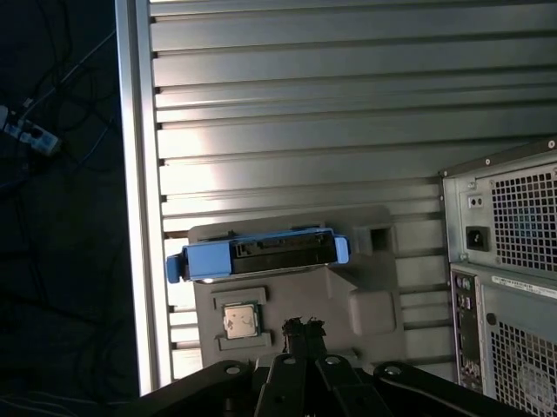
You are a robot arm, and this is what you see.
The ribbed aluminium tabletop seen at (305, 104) vs the disk seen at (258, 255), which is nearer the lens?
The disk.
Distance of the square silver processor chip seen at (241, 321) from the lens, in cm?
About 35.0 centimetres.
Depth estimate for pixel (27, 70), please. (in cm)
About 116.0 centimetres.
Please give distance of the square silver processor chip seen at (241, 321) from the disk seen at (258, 255). (in cm)
About 15.8 centimetres.
closer one? pixel (50, 141) / pixel (234, 339)
Pixel (234, 339).
Need depth of pixel (266, 231) from the camera. (in cm)
About 36.7 centimetres.
Depth to pixel (485, 50), please. (in cm)
About 38.4 centimetres.
